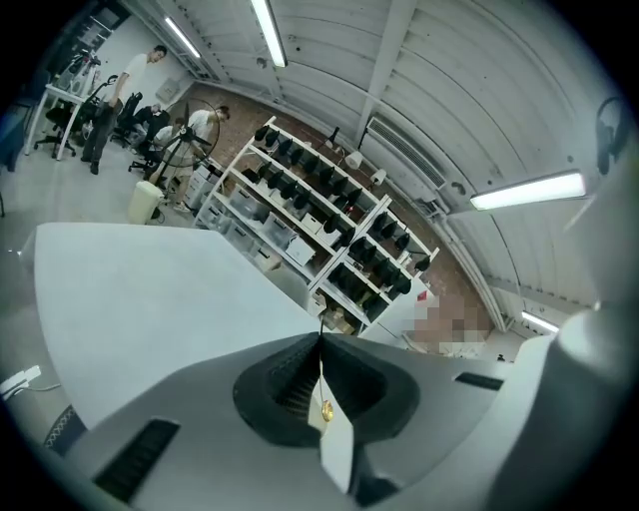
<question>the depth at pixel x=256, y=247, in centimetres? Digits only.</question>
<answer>195.4</answer>
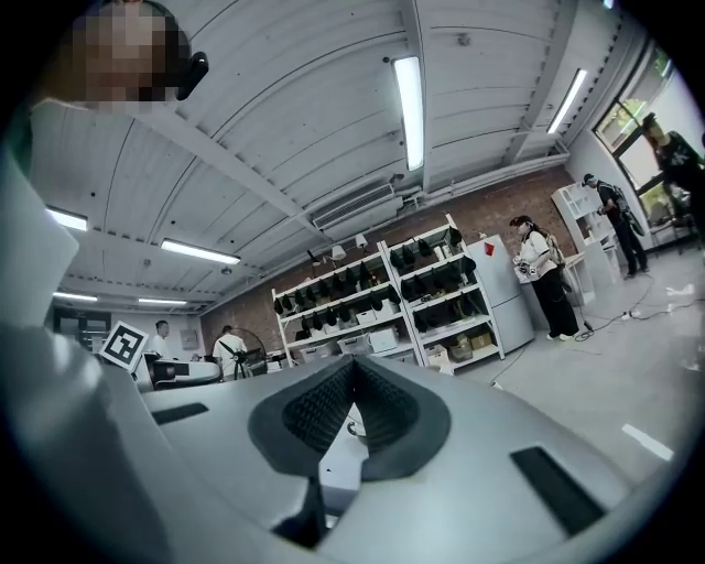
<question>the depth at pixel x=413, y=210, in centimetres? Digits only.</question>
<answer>271.6</answer>
